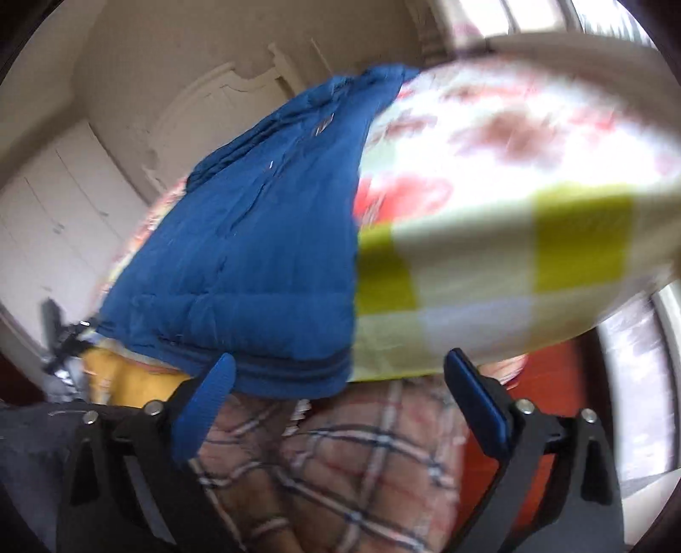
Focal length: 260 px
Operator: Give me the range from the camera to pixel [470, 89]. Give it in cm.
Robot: 19.1 cm
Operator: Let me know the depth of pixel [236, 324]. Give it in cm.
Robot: 12.0 cm
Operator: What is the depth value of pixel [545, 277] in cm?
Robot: 8.6 cm
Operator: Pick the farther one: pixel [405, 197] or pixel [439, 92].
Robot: pixel [439, 92]
